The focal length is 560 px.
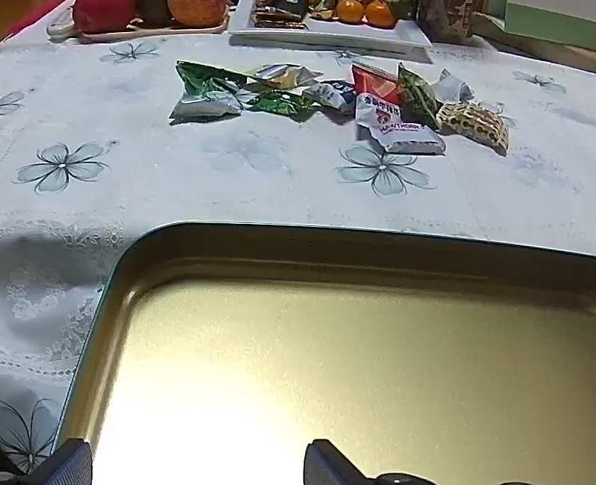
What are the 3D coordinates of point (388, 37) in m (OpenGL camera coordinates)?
(0.129, 0.280, -0.721)

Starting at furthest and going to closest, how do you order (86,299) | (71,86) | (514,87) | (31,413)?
(514,87)
(71,86)
(86,299)
(31,413)

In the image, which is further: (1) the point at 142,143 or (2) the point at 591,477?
(1) the point at 142,143

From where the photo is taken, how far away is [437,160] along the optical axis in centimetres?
46.3

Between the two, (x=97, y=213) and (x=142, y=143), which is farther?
(x=142, y=143)

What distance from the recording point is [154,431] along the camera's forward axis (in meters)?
0.23

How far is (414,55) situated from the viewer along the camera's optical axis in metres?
0.68

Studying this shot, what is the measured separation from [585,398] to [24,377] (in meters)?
0.34

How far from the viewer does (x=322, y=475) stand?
0.395 feet

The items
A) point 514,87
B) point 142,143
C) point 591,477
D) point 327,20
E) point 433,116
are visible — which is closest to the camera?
point 591,477

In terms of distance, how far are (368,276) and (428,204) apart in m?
0.11

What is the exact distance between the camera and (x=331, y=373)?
271 millimetres

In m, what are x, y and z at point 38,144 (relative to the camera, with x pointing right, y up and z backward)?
(-0.226, 0.093, -0.452)

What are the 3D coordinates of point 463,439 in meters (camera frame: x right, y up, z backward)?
(0.082, -0.090, -0.246)

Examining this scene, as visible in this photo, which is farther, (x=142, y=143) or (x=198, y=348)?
(x=142, y=143)

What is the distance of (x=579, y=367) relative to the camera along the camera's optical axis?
285 mm

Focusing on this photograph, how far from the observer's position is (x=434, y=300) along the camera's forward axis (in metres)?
0.32

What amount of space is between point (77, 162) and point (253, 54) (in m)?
0.29

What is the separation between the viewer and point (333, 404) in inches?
10.12

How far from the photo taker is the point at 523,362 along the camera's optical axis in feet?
0.94

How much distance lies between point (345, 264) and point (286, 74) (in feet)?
0.96

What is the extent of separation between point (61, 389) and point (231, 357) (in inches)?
4.98

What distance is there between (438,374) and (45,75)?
0.55 m
